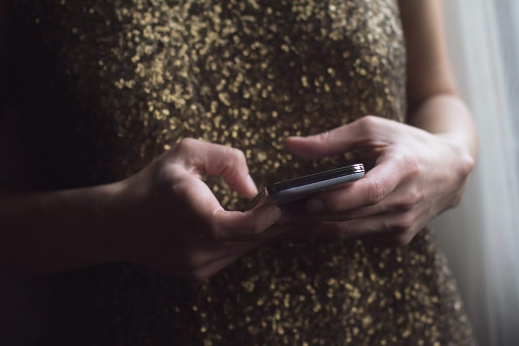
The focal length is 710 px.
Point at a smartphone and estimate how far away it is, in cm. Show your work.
Pixel: (307, 186)
Edge pixels: (247, 204), (363, 169)
Span in the image = sqrt((363 - 247)**2 + (204 - 169)**2) = 121 px
Physical span ~ 11.5 cm
Distance = focal length * physical span / span in the image = 710 * 11.5 / 121 = 67.5 cm
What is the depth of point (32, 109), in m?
0.944
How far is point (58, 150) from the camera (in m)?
0.930
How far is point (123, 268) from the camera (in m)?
0.932
